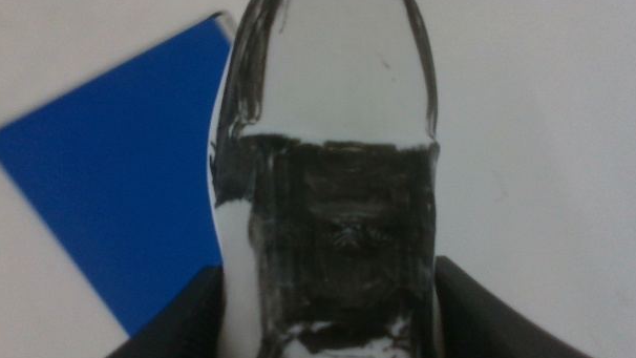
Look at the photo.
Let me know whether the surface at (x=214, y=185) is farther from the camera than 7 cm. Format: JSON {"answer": true}
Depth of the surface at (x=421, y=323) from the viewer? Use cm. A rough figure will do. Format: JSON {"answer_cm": 11}
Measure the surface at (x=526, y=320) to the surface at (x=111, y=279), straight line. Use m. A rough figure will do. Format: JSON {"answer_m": 0.16}
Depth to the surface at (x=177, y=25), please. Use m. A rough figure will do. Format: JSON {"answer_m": 0.19}
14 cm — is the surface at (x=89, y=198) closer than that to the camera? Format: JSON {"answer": false}
